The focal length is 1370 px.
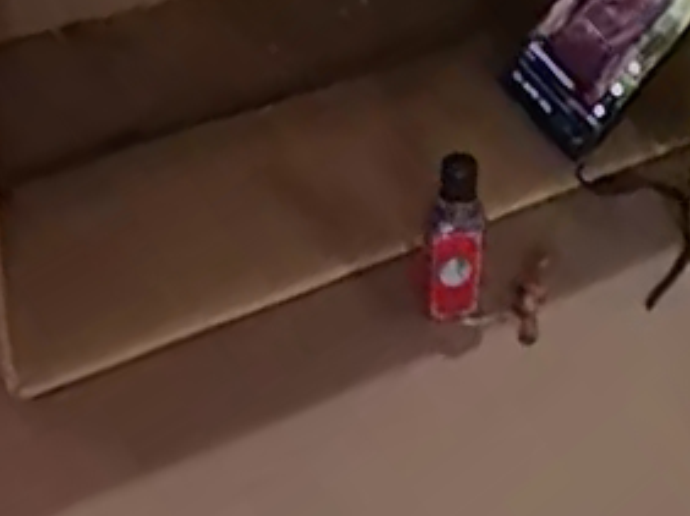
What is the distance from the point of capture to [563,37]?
2.390 ft

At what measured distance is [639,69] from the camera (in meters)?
0.698

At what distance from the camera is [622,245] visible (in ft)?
2.369

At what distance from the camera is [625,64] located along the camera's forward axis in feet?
2.295

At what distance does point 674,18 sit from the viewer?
68.4 cm

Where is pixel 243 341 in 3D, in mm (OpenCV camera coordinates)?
(-48, 39, 668)

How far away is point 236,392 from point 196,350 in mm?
30

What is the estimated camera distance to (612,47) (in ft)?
2.331

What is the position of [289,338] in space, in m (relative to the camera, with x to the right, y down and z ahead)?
(-0.026, 0.039, 0.676)

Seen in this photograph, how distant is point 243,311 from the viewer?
2.178 ft

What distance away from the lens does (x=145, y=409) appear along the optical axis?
25.79 inches

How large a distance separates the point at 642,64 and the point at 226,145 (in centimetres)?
22.1

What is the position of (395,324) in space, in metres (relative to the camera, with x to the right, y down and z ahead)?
(0.025, 0.032, 0.685)

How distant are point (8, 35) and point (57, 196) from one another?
17.9cm

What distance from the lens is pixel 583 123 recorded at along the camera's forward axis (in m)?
0.723

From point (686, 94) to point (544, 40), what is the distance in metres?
0.084
